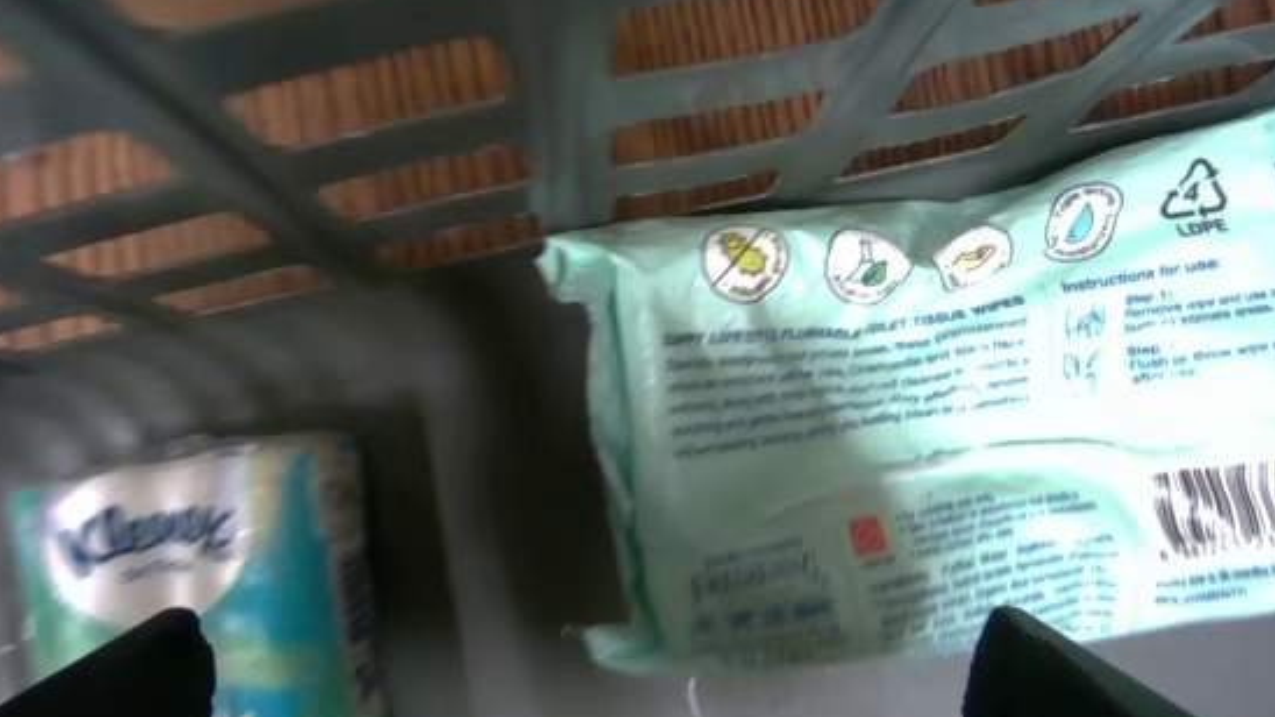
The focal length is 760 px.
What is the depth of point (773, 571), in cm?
10.9
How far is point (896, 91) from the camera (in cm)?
9.2
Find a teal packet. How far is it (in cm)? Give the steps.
Position in the image: (938, 408)
Edge pixels: (914, 204), (971, 645)
Apparent size = sqrt((971 - 914)^2 + (645 - 204)^2) = 445 px
Actual size ≈ 6.7 cm
Distance = focal length * actual size / apparent size = 760 * 6.7 / 445 = 11.4 cm
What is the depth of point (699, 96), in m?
0.085
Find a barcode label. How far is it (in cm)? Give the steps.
Position in the image: (1222, 503)
Edge pixels: (1218, 468), (1225, 547)
Apparent size = sqrt((1225 - 1218)^2 + (547 - 468)^2) = 79 px
Actual size ≈ 1.2 cm
Distance = focal length * actual size / apparent size = 760 * 1.2 / 79 = 11.5 cm
